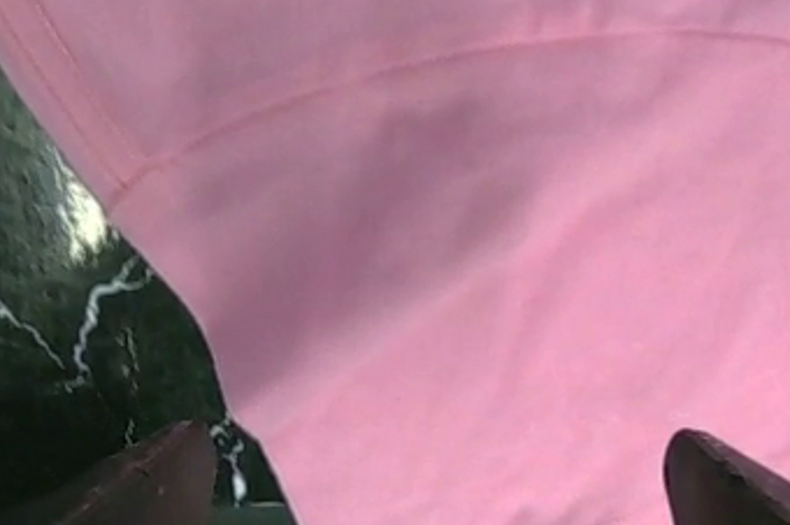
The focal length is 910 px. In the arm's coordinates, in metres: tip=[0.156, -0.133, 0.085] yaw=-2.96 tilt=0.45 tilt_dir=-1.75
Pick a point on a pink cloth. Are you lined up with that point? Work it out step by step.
Pink cloth: at (551, 119)
Going straight down, the gripper lands at: (387, 281)
Offset right in the picture ≈ 0.038 m
Offset up in the picture ≈ 0.039 m
Picture right, in the arm's axes = (cos(yaw), sin(yaw)) = (cos(-2.96), sin(-2.96)) = (-0.984, -0.181)
Picture up, in the arm's axes = (-sin(yaw), cos(yaw)) = (0.181, -0.984)
Move = offset right * picture right + offset up * picture up = 0.038 * (-0.984, -0.181) + 0.039 * (0.181, -0.984) = (-0.030, -0.045) m
Target = tip + move = (0.156, -0.133) + (-0.030, -0.045) = (0.126, -0.178) m
Distance to move = sqrt((-0.030)^2 + (-0.045)^2) = 0.054 m
Lined up (within 0.02 m)? 0.054 >= 0.02, so no
